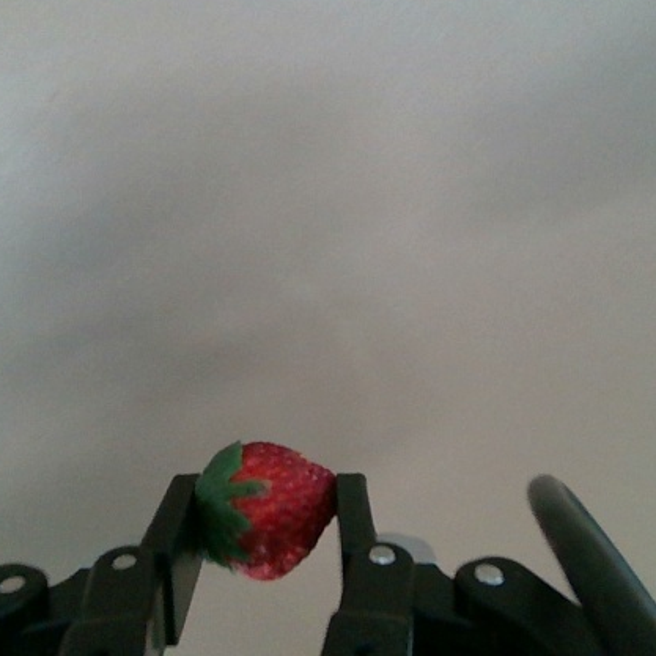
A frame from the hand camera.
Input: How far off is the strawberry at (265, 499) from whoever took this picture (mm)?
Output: about 138 millimetres
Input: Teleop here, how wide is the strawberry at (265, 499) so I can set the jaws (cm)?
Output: about 3.2 centimetres
